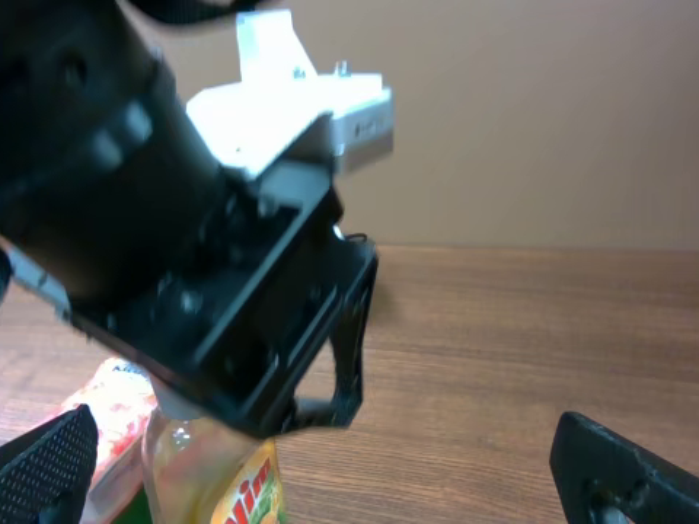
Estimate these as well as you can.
### Find the distance between the spot at pixel 395,392 and the camera. Use metres.
roughly 0.382 m

### Need depth of the spot at pixel 286,395 from the camera. Use metres.
roughly 0.118 m

### Under 0.6 m from the camera, the spot at pixel 554,428?
yep

### Is the spot at pixel 613,479 at less than 0.1 m from the camera?
yep

